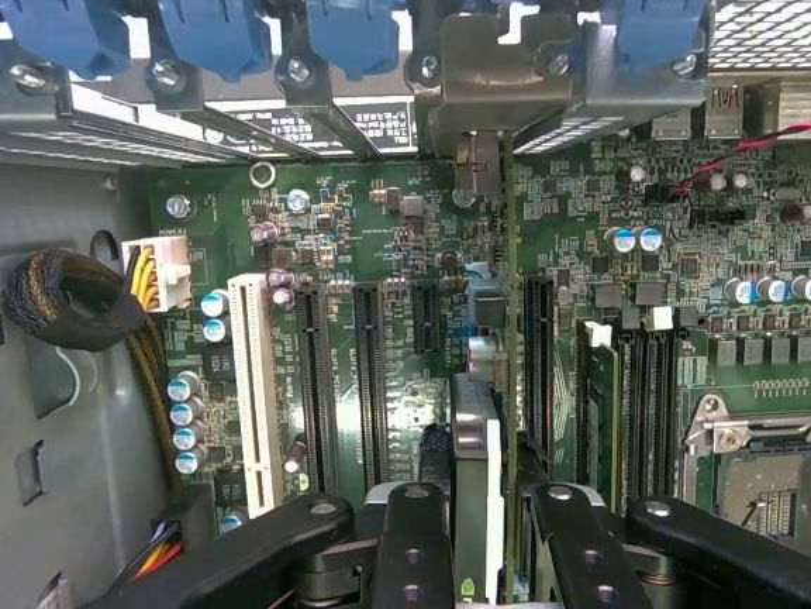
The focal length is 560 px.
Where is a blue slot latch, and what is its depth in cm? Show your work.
Position in the image: (213, 26)
Edge pixels: (168, 37), (256, 12)
Size in pixels = sqrt((256 - 168)^2 + (37 - 12)^2) = 91 px
Real size ≈ 1.2 cm
Depth = focal length * real size / size in pixels = 560 * 1.2 / 91 = 7.4 cm
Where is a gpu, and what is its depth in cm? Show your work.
Position in the image: (476, 488)
Edge pixels: (452, 487), (500, 487)
Size in pixels = 500 - 452 = 48 px
Real size ≈ 1.1 cm
Depth = focal length * real size / size in pixels = 560 * 1.1 / 48 = 12.8 cm
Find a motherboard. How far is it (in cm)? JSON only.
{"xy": [676, 285], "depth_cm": 20.6}
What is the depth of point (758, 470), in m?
0.22
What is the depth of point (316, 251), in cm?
19.8
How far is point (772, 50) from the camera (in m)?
0.14
